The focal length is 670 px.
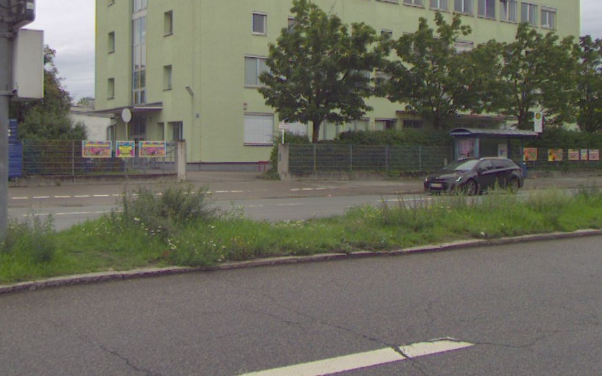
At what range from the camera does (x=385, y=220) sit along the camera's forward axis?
38.0ft

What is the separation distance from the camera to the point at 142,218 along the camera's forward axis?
335 inches

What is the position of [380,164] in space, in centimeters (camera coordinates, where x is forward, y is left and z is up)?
(3511, -384, 115)

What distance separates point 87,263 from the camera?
279 inches

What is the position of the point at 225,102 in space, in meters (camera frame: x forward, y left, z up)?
(40.61, 4.64, 5.03)

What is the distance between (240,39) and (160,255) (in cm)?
3481

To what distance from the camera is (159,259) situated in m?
7.60

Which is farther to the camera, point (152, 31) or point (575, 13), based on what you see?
point (575, 13)

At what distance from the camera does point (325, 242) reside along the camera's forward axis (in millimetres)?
9114

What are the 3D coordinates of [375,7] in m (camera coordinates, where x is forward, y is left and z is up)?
(48.64, -5.11, 12.31)

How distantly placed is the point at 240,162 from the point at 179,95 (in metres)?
5.55

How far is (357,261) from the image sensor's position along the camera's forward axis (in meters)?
8.83

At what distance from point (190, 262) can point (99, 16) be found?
147 feet

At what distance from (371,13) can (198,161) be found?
17416 millimetres

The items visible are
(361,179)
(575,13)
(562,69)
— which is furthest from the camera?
(575,13)

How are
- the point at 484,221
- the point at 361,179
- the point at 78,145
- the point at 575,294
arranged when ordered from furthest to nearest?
1. the point at 361,179
2. the point at 78,145
3. the point at 484,221
4. the point at 575,294

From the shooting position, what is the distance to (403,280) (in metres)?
7.70

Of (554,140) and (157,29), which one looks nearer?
(157,29)

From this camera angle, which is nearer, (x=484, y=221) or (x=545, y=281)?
(x=545, y=281)

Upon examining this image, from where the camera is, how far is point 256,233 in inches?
338

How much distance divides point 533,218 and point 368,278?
537cm

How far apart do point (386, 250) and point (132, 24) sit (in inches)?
1563

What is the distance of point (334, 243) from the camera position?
9.19 m
